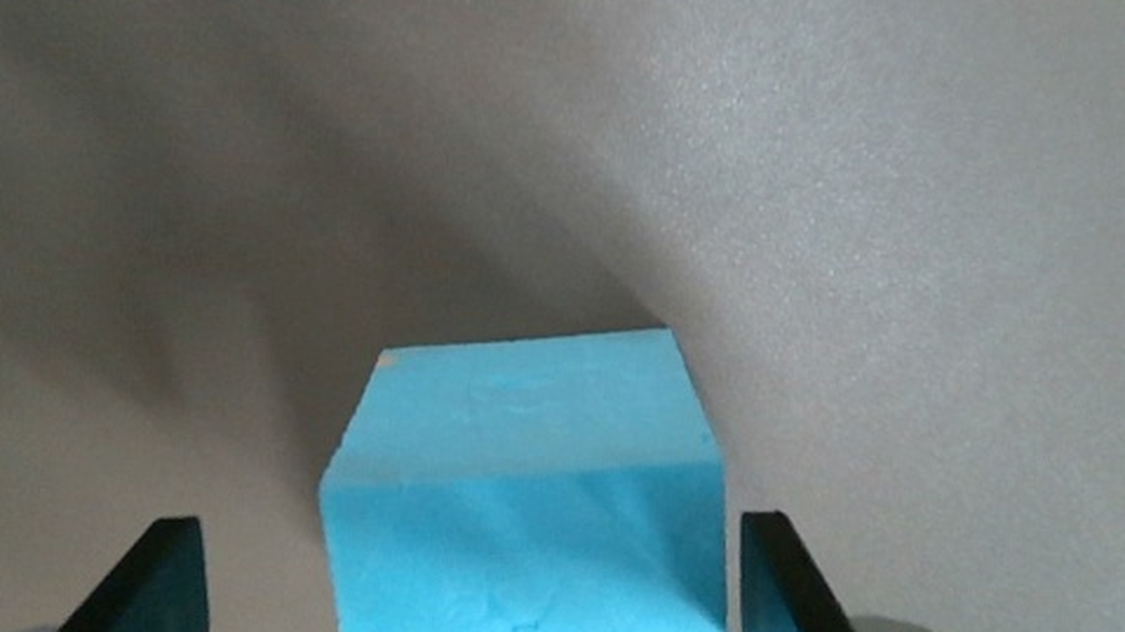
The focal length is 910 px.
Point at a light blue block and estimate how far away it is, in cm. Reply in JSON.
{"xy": [520, 492], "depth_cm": 13.5}
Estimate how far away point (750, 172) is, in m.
0.18
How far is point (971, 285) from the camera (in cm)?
18.8
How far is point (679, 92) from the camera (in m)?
0.18
